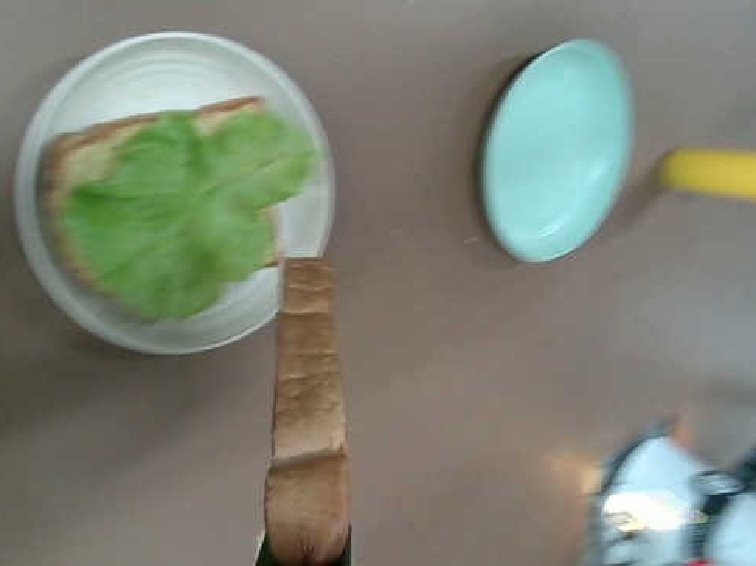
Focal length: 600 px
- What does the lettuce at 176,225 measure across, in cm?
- About 11.2 cm
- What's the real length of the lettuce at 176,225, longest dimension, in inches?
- About 6.5 in
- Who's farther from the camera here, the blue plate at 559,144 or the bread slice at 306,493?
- The blue plate
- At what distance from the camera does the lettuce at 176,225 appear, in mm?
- About 372 mm
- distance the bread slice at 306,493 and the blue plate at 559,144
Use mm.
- About 559 mm
